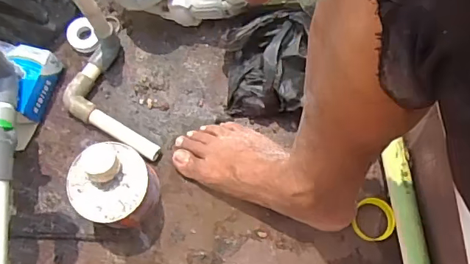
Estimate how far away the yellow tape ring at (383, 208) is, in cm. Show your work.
Opposite edges: (373, 197), (373, 241)
Actual size ≈ 6.1 cm
Size in the image = 241 − 197 = 44 px
Focal length ≈ 470 px
Distance = focal length × actual size / size in the image = 470 × 6.1 / 44 = 65.2 cm
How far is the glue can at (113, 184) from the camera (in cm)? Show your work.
Opposite edges: (65, 184), (160, 185)
Actual size ≈ 12.3 cm
Size in the image = √((160 − 65)² + (185 − 184)²) = 95 px
Distance = focal length × actual size / size in the image = 470 × 12.3 / 95 = 60.9 cm
